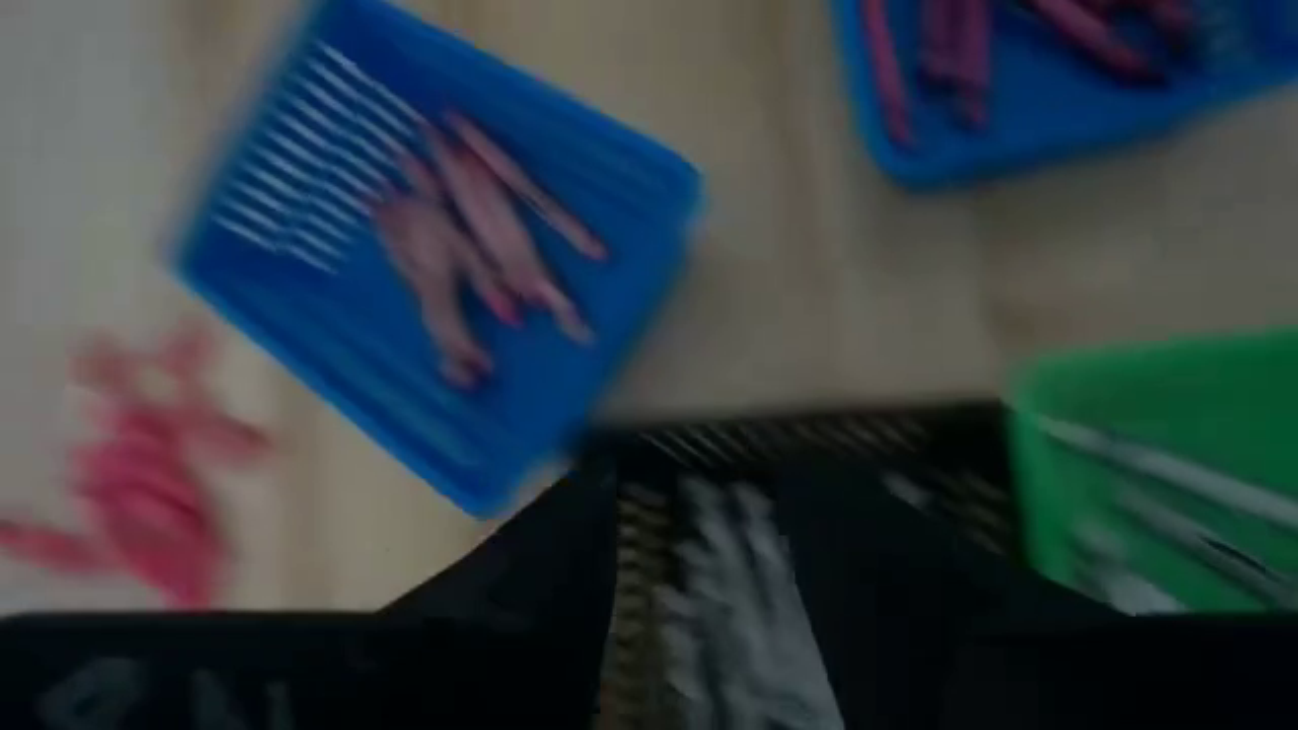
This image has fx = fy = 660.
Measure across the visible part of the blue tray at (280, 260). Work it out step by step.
True span ≈ 14.9 cm
Edge pixels: (234, 143), (619, 360)
Span in the image = √((619 − 234)² + (360 − 143)²) = 442 px
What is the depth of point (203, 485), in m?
0.28
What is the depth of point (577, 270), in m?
0.24
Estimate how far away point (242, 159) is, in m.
0.22
